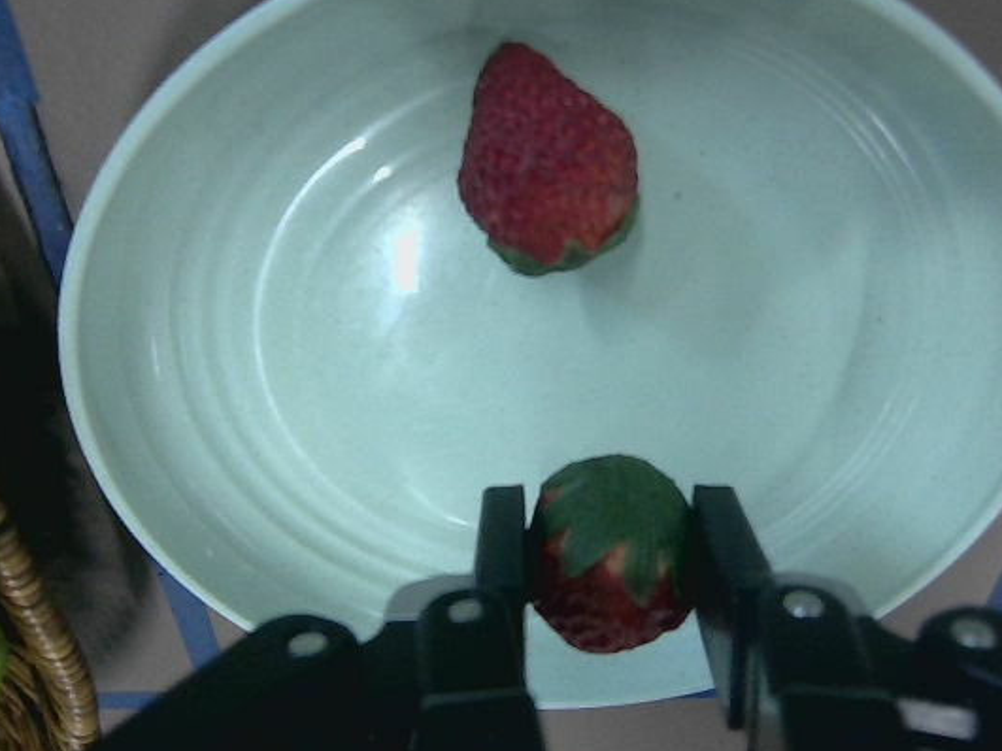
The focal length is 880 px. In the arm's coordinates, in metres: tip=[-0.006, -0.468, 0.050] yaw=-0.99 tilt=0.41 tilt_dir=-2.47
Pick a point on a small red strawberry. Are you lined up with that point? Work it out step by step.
Small red strawberry: at (548, 180)
Where the gripper would land: (612, 532)
Error right in the picture ≈ -0.010 m
Error up in the picture ≈ 0.060 m
Picture right, in the arm's axes = (cos(yaw), sin(yaw)) = (cos(-0.99), sin(-0.99)) = (0.549, -0.836)
Picture up, in the arm's axes = (-sin(yaw), cos(yaw)) = (0.836, 0.549)
Move = error right · picture right + error up · picture up = -0.010 · (0.549, -0.836) + 0.060 · (0.836, 0.549) = (0.045, 0.041) m
Target = tip + move = (-0.006, -0.468) + (0.045, 0.041) = (0.039, -0.427) m
Distance to move = √(0.045² + 0.041²) = 0.061 m
Lined up (within 0.02 m)? 0.061 ≥ 0.02, so no
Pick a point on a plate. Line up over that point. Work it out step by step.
Plate: at (825, 329)
Where the gripper would land: (612, 532)
Error right in the picture ≈ 0.050 m
Error up in the picture ≈ 0.012 m
Picture right, in the arm's axes = (cos(yaw), sin(yaw)) = (cos(-0.99), sin(-0.99)) = (0.549, -0.836)
Picture up, in the arm's axes = (-sin(yaw), cos(yaw)) = (0.836, 0.549)
Move = error right · picture right + error up · picture up = 0.050 · (0.549, -0.836) + 0.012 · (0.836, 0.549) = (0.037, -0.035) m
Target = tip + move = (-0.006, -0.468) + (0.037, -0.035) = (0.031, -0.503) m
Distance to move = √(0.037² + (-0.035)²) = 0.051 m
Lined up before the move (within 0.02 m)? 0.051 ≥ 0.02, so no
